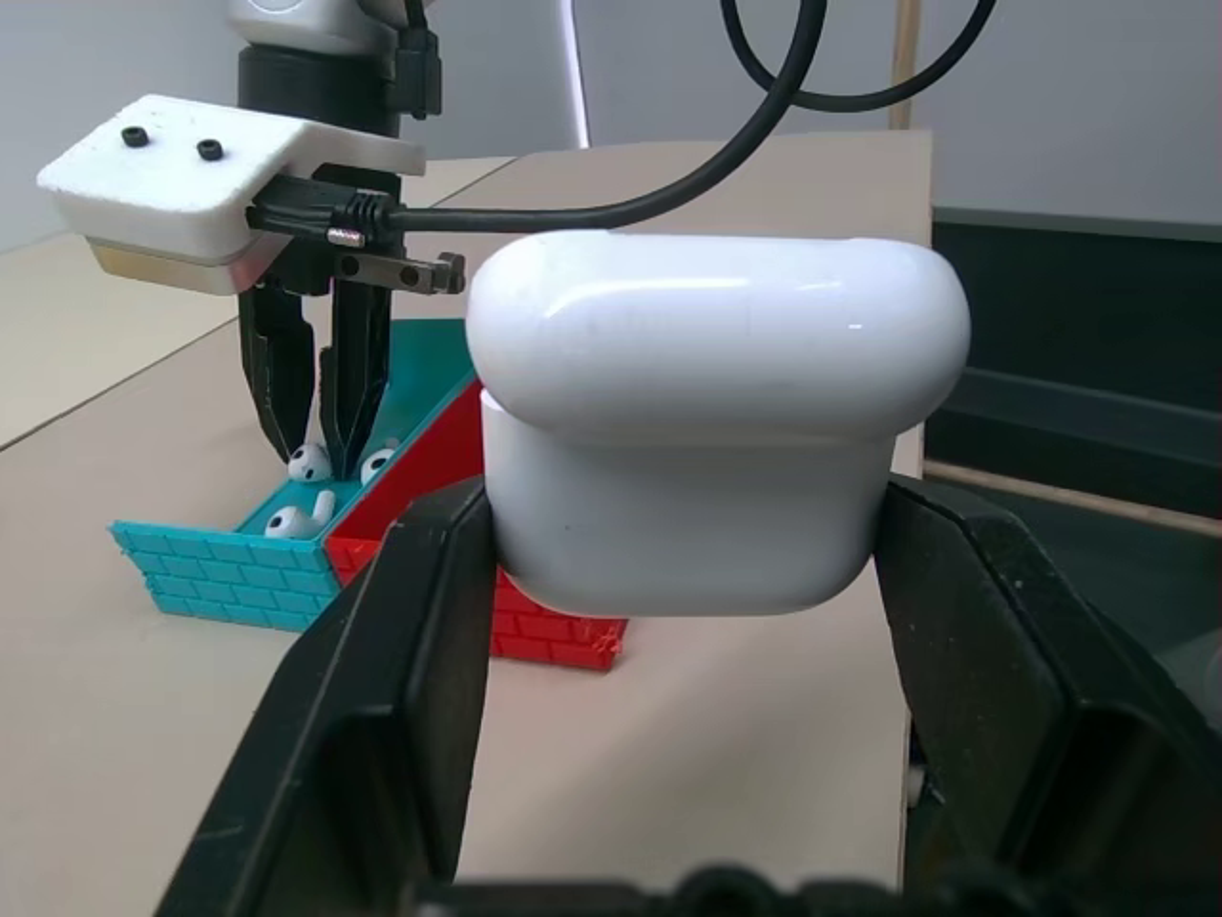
In this photo, of the small glossy white rounded case and the earbud at pixel (308, 463), the one closer to the camera is the small glossy white rounded case.
The width of the small glossy white rounded case is 4.5 centimetres.
